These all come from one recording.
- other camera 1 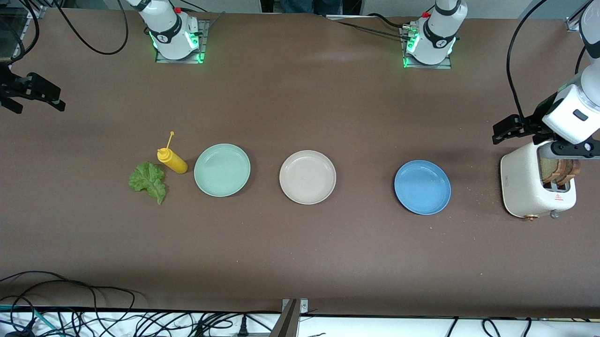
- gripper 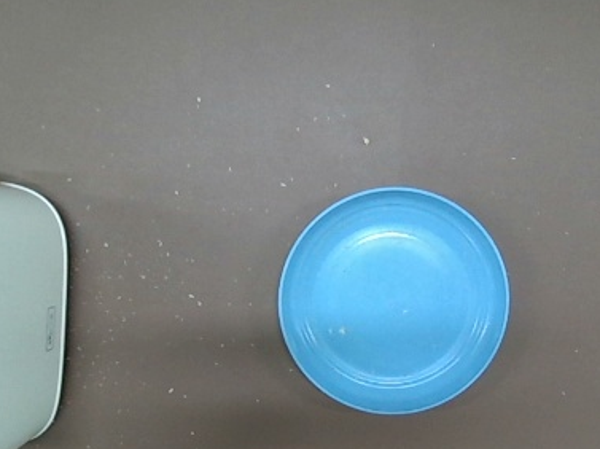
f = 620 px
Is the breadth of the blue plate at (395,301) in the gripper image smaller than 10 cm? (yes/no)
no

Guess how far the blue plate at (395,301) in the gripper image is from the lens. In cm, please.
54.8

